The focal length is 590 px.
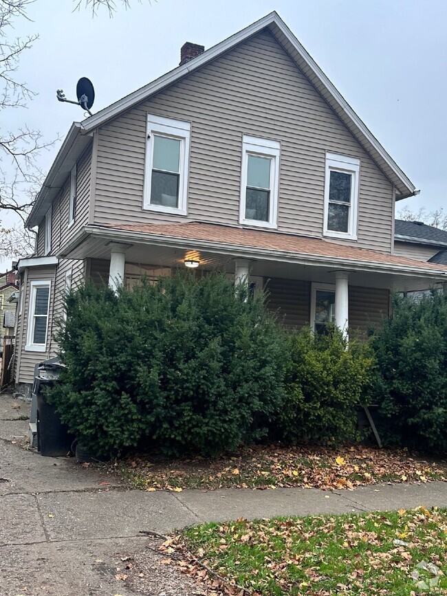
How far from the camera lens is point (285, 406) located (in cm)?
873

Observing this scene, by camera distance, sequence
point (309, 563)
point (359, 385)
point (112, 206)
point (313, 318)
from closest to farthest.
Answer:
point (309, 563) → point (359, 385) → point (112, 206) → point (313, 318)

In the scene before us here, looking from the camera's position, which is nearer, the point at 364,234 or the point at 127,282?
the point at 127,282

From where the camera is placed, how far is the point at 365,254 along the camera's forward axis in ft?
42.1

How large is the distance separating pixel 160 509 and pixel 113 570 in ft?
5.43

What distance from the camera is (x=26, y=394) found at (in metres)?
16.0

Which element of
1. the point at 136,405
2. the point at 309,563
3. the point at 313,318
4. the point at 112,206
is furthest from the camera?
the point at 313,318

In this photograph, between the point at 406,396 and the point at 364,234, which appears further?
the point at 364,234

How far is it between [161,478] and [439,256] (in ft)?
57.4

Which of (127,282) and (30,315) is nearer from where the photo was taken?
(127,282)

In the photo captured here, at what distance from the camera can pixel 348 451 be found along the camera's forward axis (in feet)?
30.5

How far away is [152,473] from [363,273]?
6.69 metres

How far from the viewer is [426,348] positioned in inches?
362

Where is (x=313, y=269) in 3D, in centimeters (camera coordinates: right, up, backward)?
(181, 58, -1188)

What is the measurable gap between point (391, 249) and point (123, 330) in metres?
9.16

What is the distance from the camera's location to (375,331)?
10.3 meters

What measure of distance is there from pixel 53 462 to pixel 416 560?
5044 millimetres

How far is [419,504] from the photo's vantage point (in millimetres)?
6930

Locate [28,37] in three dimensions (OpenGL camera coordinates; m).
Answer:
(-4.89, 6.53, -14.85)

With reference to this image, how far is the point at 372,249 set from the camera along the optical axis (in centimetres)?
1448

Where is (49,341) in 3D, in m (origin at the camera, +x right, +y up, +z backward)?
(-4.53, -1.13, -15.46)

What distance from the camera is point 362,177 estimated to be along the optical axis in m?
14.5

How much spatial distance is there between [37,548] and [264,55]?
11990mm
